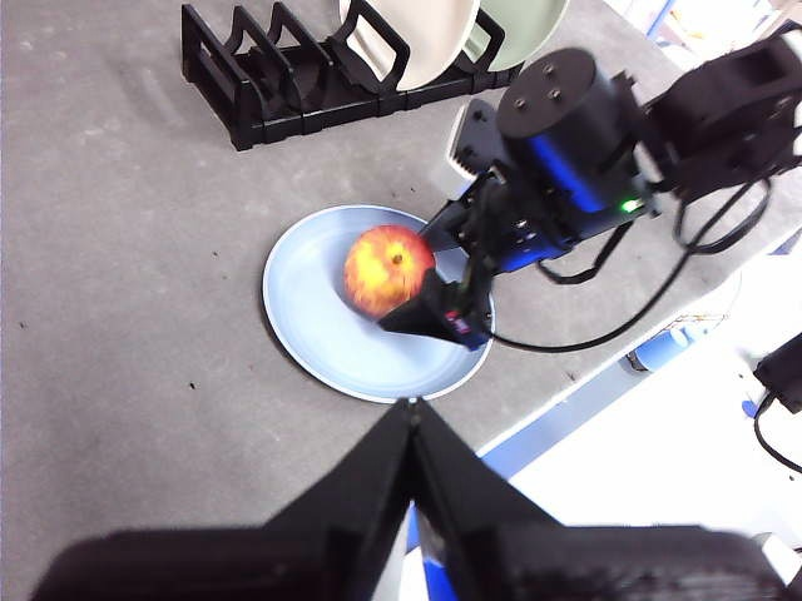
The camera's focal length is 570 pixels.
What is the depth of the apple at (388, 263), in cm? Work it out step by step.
True size ≈ 7.6 cm
Edge pixels: (361, 309), (408, 230)
Apparent size = sqrt((408 - 361)^2 + (309 - 230)^2) = 92 px
Depth = focal length * true size / apparent size = 570 * 7.6 / 92 = 47.1 cm
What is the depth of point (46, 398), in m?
0.38
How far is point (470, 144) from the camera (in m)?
0.39
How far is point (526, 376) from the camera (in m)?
0.50
